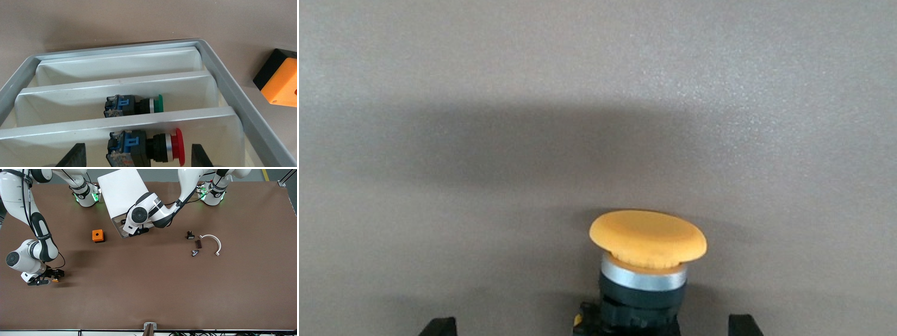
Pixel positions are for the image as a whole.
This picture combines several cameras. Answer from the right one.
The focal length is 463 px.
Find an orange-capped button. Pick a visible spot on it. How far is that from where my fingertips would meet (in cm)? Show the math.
Where the fingertips would meet: pixel (593, 324), depth ~ 16.4 cm
Orange-capped button: pixel (648, 236), depth ~ 15.7 cm
Ahead = object depth - fingertip depth = 15.7 - 16.4 = -0.7 cm
Right of the fingertips ~ 1.9 cm
Down from the fingertips ~ -3.3 cm
Straight-line distance = sqrt(ahead**2 + right**2 + down**2) = sqrt((-0.7)**2 + 1.9**2 + (-3.3)**2) = 3.9 cm
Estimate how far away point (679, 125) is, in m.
0.171
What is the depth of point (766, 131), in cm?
17.0
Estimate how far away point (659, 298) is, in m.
0.152
